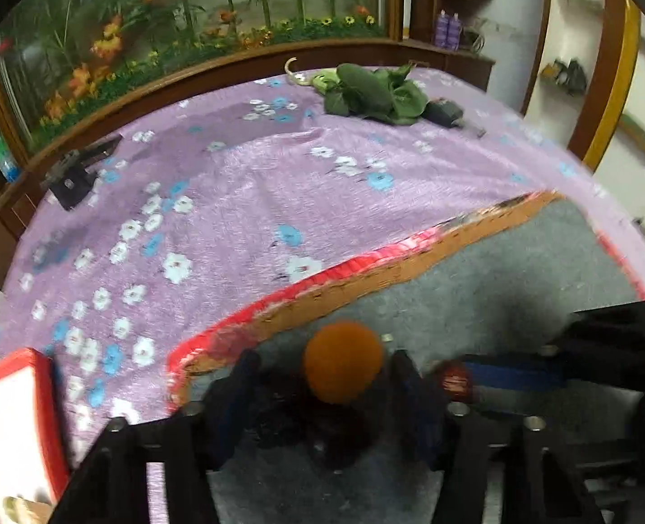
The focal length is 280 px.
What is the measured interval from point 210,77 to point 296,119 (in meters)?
0.86

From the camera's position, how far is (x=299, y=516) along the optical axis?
0.277 feet

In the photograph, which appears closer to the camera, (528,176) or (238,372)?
(238,372)

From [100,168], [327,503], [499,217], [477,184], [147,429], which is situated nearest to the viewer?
[147,429]

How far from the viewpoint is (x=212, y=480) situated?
9.3cm

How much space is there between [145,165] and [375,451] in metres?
0.37

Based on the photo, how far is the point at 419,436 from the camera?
0.224ft

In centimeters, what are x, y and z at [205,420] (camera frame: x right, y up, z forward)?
(-3.5, -4.6, 6.7)

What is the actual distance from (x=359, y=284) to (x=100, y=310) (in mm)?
193

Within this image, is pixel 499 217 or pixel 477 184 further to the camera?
pixel 477 184

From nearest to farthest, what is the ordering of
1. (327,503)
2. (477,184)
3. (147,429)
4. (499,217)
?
(147,429) → (327,503) → (499,217) → (477,184)

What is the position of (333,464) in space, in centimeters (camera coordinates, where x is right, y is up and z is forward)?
(0.5, -9.0, 10.0)

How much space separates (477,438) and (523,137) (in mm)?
421

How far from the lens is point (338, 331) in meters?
0.11

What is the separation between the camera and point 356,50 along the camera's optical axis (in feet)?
3.21

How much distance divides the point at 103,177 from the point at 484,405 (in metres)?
0.47

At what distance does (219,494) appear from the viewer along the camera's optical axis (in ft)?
0.29

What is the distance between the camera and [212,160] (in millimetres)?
263

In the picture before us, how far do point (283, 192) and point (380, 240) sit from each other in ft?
0.29

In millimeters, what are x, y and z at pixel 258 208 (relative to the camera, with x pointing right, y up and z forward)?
(-49, 42, 208)

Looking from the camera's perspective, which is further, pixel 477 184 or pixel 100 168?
pixel 100 168

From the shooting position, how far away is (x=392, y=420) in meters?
0.11

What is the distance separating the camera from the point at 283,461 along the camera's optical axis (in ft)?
0.33
